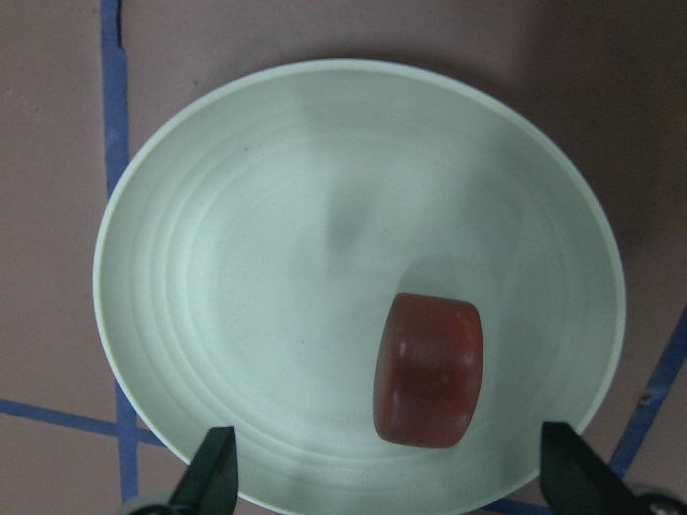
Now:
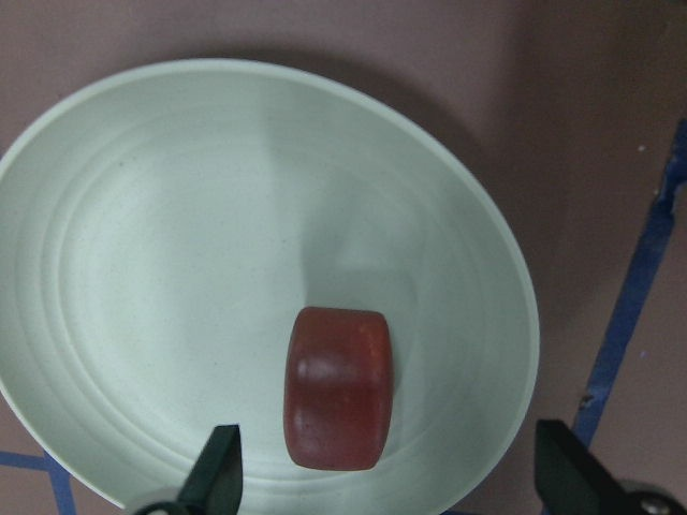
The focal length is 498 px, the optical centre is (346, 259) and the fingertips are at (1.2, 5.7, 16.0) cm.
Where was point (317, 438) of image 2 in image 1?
[411, 415]
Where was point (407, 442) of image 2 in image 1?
[474, 428]
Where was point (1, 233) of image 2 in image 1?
[131, 204]
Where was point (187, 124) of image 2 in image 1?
[314, 117]
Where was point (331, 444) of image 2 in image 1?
[423, 422]
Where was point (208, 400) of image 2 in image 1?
[290, 376]
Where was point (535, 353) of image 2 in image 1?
[616, 351]
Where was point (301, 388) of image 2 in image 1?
[401, 368]
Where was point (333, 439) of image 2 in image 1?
[426, 417]
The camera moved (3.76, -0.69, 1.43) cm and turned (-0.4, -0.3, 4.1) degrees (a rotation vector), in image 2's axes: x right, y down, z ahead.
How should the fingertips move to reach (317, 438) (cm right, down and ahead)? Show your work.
In image 1: (411, 415)
Lens distortion: small
With the camera's turn undone = (411, 415) rotated by (0.4, 0.3, -4.1) degrees = (424, 406)
Shift in x = 424 − 317 = 107 px
Pixels from centre = 424 − 346 = 78 px
Depth = (focal length × move right − pixels from centre × move ahead) / shift = (498 × 3.76 − 78 × 1.43) / 107 = (1872.48 − 111.54) / 107 = 1760.94 / 107 = 16.5 cm
Right of the camera = (x − centre x) × depth / focal length = (317 − 346) × 16.5 / 498 = -1.0 cm
Down from the camera = (y − centre y) × depth / focal length = (438 − 259) × 16.5 / 498 = 5.9 cm
From the fingertips = (right, down, depth) − fingertips = (-1.0, 5.9, 16.5) − (1.2, 5.7, 16.0) = (-2.2, 0.2, 0.5) cm
Would closing now pinch that exact spot? maybe
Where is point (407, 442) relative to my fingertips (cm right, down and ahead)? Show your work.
In image 1: (474, 428)
Lens distortion: small
With the camera's turn undone = (474, 428) rotated by (0.4, 0.3, -4.1) degrees = (488, 415)
Shift in x = 488 − 407 = 81 px
Pixels from centre = 488 − 346 = 142 px
Depth = (focal length × move right − pixels from centre × move ahead) / shift = (498 × 3.76 − 142 × 1.43) / 81 = (1872.48 − 203.06) / 81 = 1669.42 / 81 = 20.6 cm
Right of the camera = (x − centre x) × depth / focal length = (407 − 346) × 20.6 / 498 = 2.5 cm
Down from the camera = (y − centre y) × depth / focal length = (442 − 259) × 20.6 / 498 = 7.6 cm
From the fingertips = (right, down, depth) − fingertips = (2.5, 7.6, 20.6) − (1.2, 5.7, 16.0) = (1.3, 1.9, 4.6) cm
Would closing now pinch that exact spot? no
